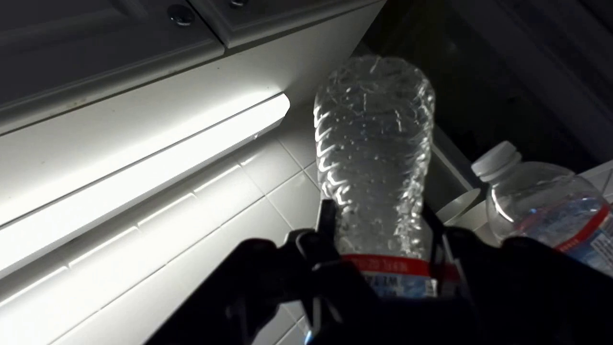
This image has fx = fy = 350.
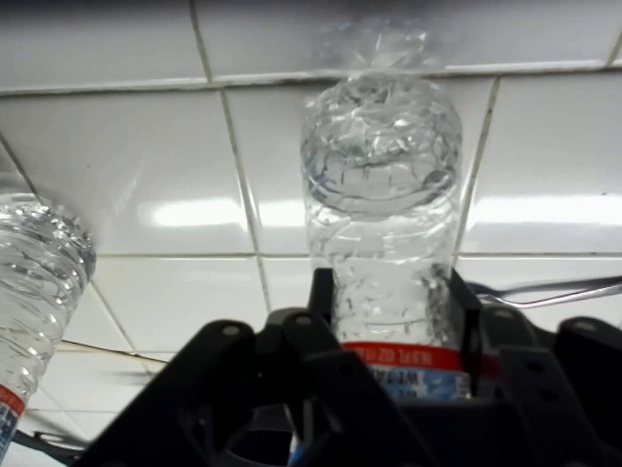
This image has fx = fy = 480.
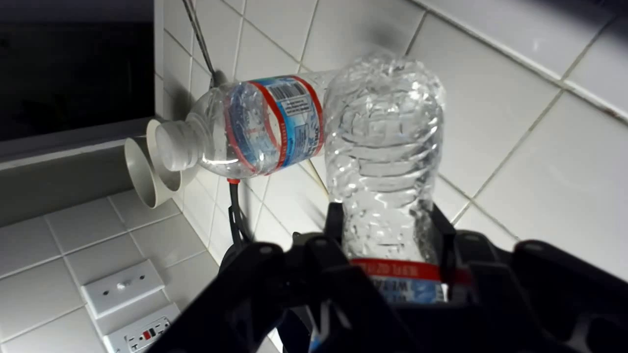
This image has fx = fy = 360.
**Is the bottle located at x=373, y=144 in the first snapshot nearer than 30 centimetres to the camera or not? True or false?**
True

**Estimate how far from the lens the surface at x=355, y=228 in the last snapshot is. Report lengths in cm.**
15.2 centimetres

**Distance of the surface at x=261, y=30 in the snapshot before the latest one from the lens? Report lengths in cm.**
17.9 centimetres

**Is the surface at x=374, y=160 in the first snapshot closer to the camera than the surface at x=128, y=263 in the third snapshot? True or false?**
True

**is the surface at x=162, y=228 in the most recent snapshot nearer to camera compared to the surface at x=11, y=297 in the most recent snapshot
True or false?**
False

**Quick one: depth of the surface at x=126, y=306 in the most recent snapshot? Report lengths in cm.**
67.2 centimetres

